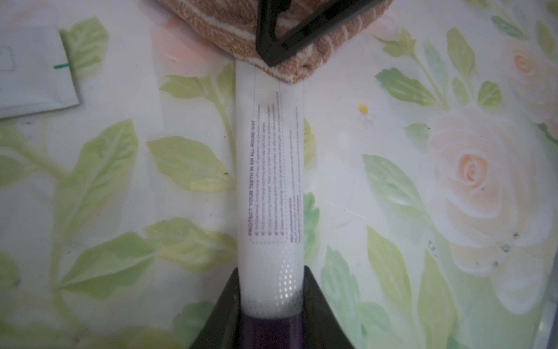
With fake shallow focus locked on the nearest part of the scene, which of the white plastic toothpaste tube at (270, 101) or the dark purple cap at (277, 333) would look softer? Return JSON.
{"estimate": "the white plastic toothpaste tube"}
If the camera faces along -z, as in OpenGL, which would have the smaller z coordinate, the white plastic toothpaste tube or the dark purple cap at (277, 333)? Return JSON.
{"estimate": "the white plastic toothpaste tube"}
